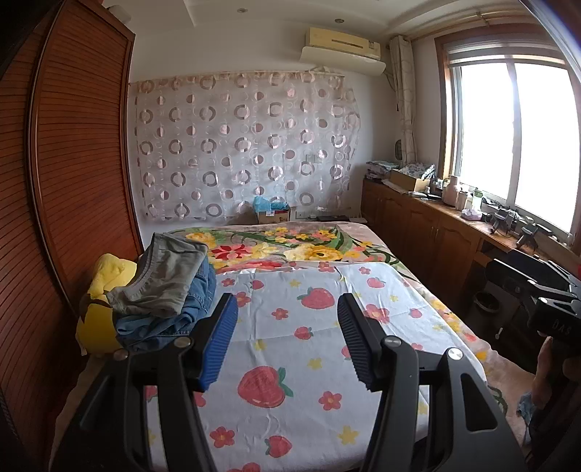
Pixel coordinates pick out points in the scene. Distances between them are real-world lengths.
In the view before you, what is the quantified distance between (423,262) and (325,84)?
1857 millimetres

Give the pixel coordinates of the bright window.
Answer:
(508, 131)

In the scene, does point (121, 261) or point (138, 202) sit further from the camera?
point (138, 202)

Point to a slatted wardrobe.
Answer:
[73,163]

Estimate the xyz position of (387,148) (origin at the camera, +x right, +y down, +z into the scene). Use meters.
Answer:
(1.109, -1.045, 2.171)

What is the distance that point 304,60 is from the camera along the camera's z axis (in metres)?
1.609

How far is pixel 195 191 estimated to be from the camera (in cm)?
198.7

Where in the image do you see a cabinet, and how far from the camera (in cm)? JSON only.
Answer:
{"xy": [429, 225], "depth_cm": 143.0}

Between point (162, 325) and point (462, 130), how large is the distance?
234.5 cm

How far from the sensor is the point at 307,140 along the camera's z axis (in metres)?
1.992

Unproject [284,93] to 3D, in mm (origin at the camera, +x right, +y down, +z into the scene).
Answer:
(-45, -1381, 1758)

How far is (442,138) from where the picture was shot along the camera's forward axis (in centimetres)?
149.9

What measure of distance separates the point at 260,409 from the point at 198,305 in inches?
8.16

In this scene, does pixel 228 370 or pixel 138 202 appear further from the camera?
pixel 138 202

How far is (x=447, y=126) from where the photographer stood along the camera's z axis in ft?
4.618

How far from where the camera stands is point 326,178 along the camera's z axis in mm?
2168

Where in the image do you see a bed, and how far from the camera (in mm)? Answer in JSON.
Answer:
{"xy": [363, 251], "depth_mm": 1262}

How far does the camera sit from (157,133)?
1651mm

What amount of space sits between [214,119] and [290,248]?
1.410m

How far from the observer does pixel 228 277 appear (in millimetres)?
554
